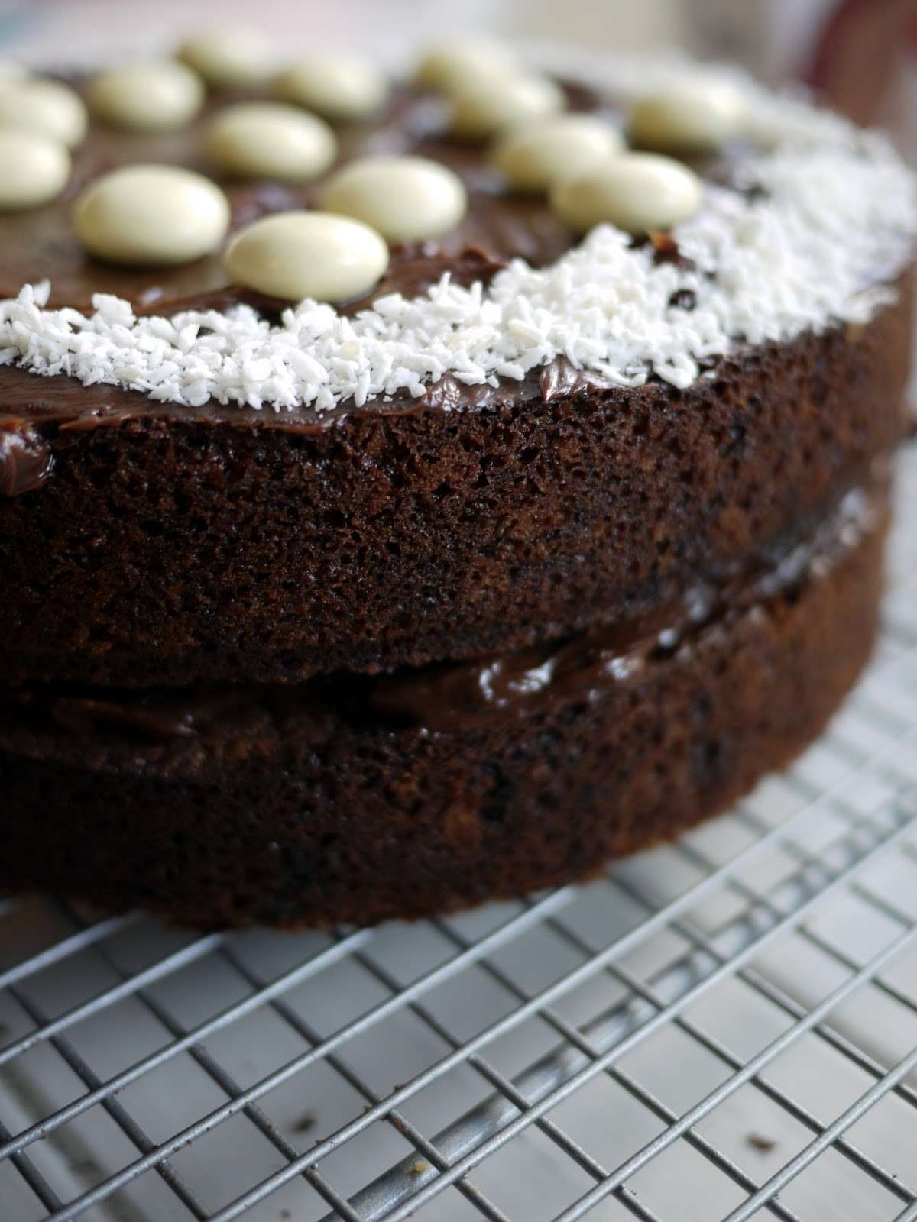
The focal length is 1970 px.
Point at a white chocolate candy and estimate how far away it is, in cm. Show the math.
Pixel: (307, 257)
Endpoints: (224, 256), (388, 258)
Size in pixels = sqrt((388 - 224)**2 + (258 - 256)**2) = 164 px
Physical size ~ 2.2 cm
Distance from the camera = focal length * physical size / size in pixels = 1970 * 2.2 / 164 = 26.4 cm
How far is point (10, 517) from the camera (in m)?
0.245
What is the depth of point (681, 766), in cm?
29.4
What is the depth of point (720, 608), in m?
0.291
